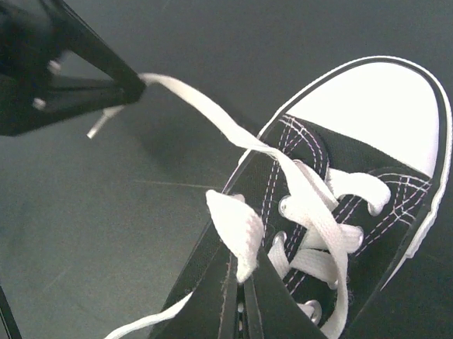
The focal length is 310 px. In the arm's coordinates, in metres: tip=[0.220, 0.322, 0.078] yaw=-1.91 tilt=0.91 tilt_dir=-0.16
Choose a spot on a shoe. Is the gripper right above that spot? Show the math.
Shoe: at (336, 189)
Going straight down, the gripper lands at: (240, 259)
Gap right in the picture: about 0.034 m
Gap up in the picture: about 0.028 m
Picture right, in the arm's axes = (cos(yaw), sin(yaw)) = (cos(-1.91), sin(-1.91)) = (-0.333, -0.943)
Picture up, in the arm's axes = (-sin(yaw), cos(yaw)) = (0.943, -0.333)
Move = gap right * picture right + gap up * picture up = 0.034 * (-0.333, -0.943) + 0.028 * (0.943, -0.333) = (0.015, -0.041) m
Goal = tip + move = (0.220, 0.322) + (0.015, -0.041) = (0.235, 0.281) m
Distance to move = sqrt(0.015^2 + (-0.041)^2) = 0.044 m
Lined up (within 0.02 m)? 0.044 >= 0.02, so no
